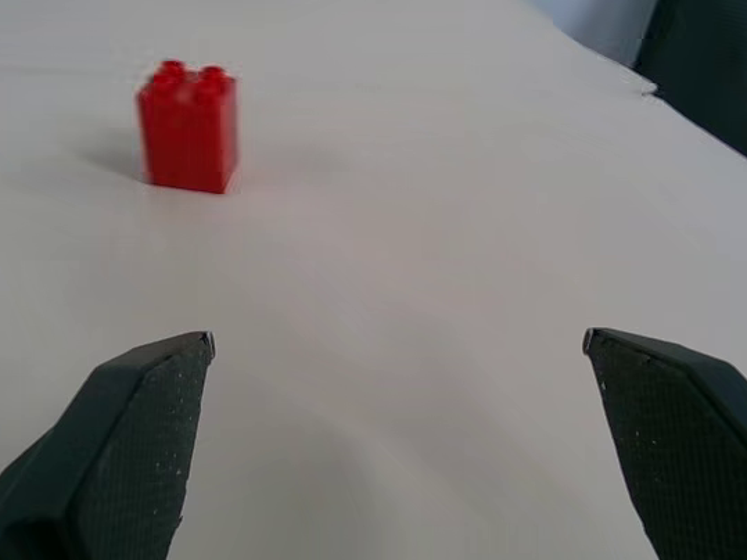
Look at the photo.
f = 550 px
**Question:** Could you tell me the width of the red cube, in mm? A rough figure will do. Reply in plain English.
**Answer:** I'd estimate 36 mm.

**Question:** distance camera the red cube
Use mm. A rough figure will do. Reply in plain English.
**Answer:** Close to 201 mm.

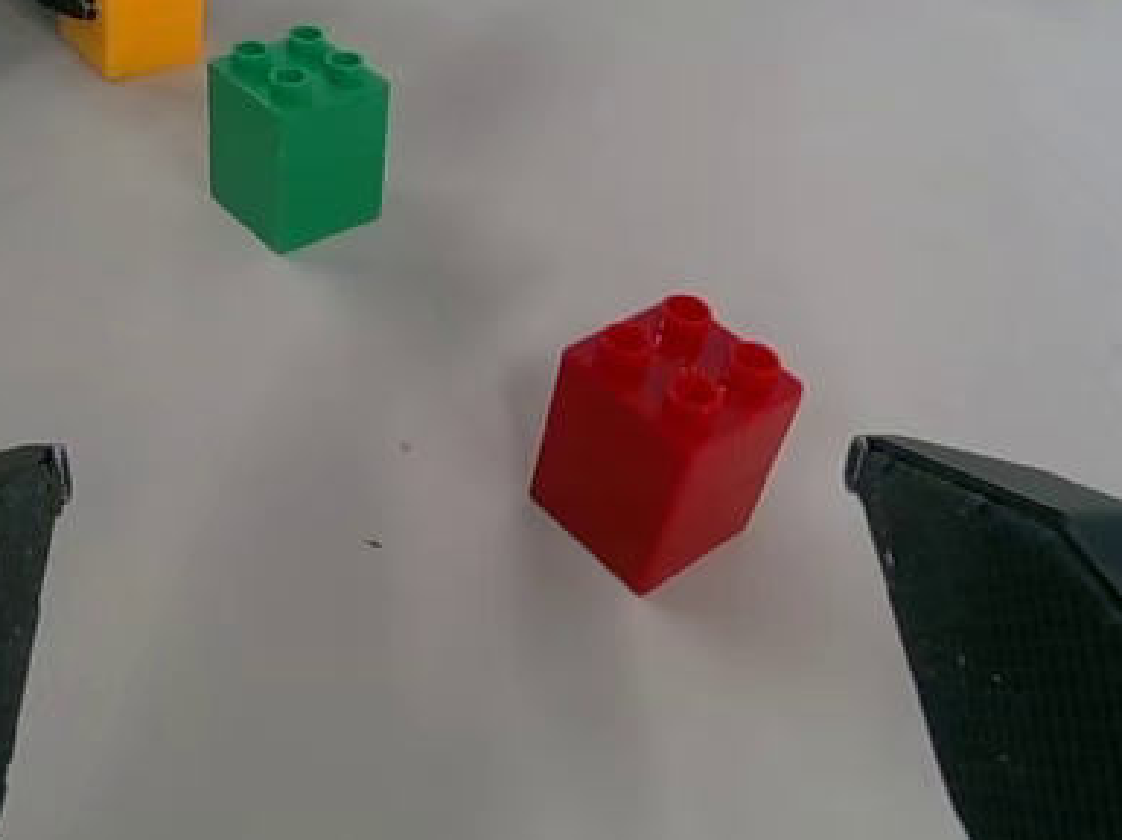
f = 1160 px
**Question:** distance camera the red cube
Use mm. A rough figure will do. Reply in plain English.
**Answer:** Close to 194 mm.

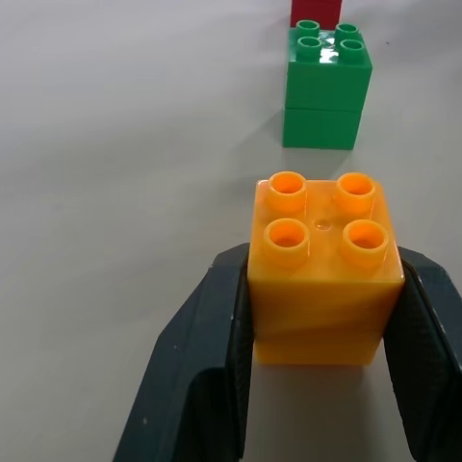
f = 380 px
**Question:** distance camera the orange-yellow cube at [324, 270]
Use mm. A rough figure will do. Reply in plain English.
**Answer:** Close to 75 mm.

